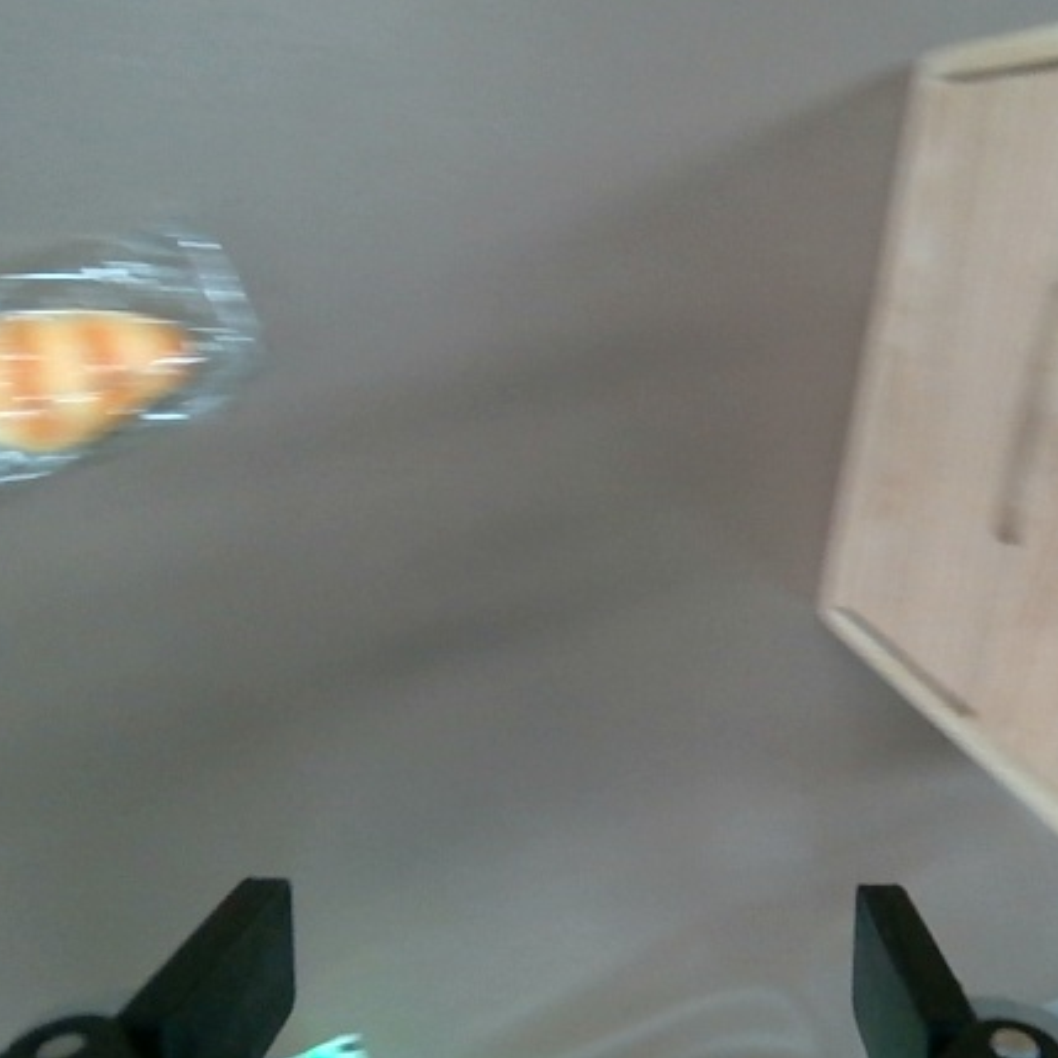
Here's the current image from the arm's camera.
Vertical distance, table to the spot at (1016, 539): 5.5 inches
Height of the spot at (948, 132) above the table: 0.7 inches
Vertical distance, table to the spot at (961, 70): 0.7 inches
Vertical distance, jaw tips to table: 13.7 inches
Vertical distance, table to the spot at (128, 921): 0.0 inches
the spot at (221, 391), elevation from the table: 0.0 inches
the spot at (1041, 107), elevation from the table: 3.4 inches
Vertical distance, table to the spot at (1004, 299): 3.6 inches
